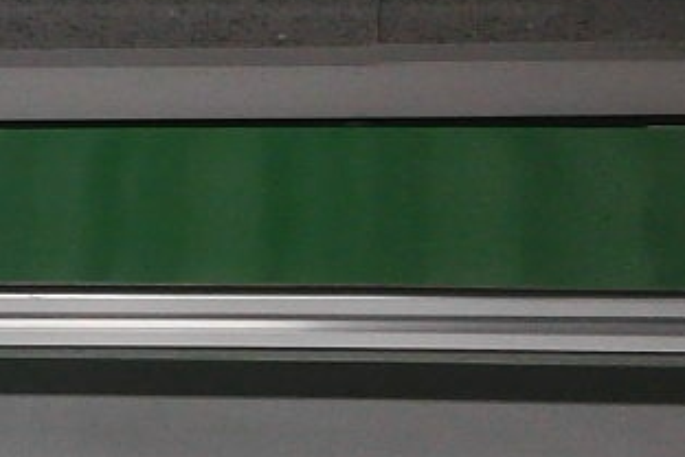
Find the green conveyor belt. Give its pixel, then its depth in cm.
(479, 209), 40.4 cm
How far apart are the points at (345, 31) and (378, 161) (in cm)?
21.8
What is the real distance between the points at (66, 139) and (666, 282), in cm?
25.4
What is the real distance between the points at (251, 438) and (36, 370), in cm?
9.8
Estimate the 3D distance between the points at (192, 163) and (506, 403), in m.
0.158
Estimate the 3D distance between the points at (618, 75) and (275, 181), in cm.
34.0
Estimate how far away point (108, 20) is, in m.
0.656
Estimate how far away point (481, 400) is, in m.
0.411
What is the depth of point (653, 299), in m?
0.353
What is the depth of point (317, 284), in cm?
35.8
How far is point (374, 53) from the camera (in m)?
0.673
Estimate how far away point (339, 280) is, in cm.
35.7
